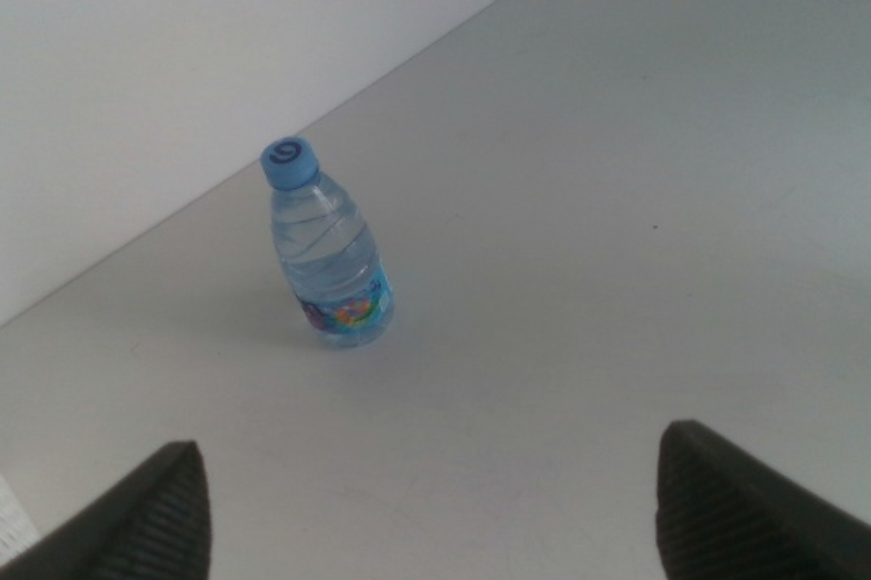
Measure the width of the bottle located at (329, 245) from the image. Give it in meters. About 0.060 m.
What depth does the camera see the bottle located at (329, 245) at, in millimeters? 466 mm, roughly.
